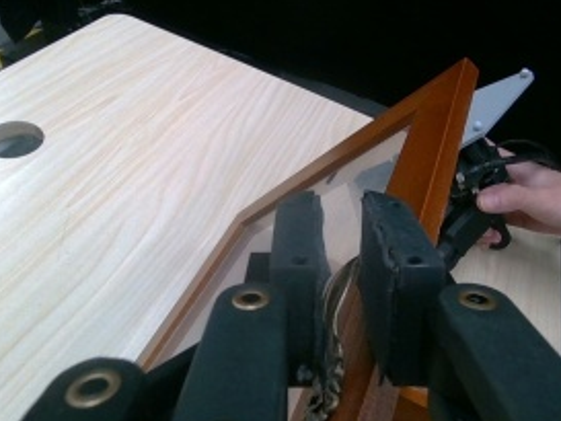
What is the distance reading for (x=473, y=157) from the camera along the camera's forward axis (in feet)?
1.057

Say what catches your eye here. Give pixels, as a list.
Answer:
- small metal clasp [327,364]

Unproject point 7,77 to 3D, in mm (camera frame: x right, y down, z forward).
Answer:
(-280, -137, 462)

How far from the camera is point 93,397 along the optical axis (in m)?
0.058

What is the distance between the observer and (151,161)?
424 millimetres

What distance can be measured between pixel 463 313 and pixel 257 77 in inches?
20.22

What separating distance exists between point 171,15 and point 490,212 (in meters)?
1.075

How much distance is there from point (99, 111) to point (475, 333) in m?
0.459

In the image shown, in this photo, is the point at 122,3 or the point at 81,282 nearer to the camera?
the point at 81,282

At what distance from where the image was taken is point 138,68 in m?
0.513

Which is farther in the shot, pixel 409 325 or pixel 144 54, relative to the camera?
pixel 144 54

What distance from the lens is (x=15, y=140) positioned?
426mm

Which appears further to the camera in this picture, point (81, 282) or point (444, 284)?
point (81, 282)

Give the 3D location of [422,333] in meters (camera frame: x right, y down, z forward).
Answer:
(0.025, 0.022, 0.078)

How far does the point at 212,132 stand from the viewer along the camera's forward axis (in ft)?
1.531

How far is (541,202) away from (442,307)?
32.5cm

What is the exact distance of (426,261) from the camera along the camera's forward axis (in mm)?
76

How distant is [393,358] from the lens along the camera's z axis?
79 mm
